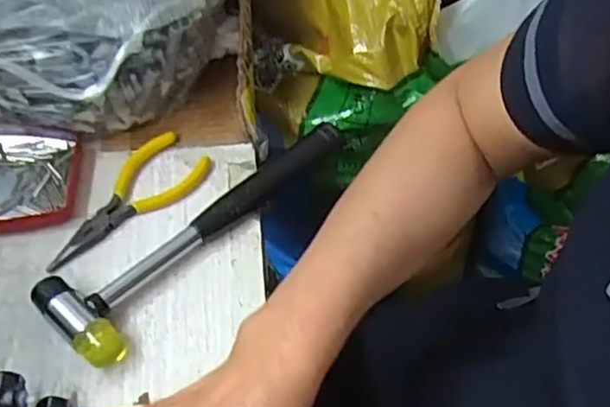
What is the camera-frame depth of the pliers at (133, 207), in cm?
42.9
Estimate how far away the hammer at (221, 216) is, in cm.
42.1
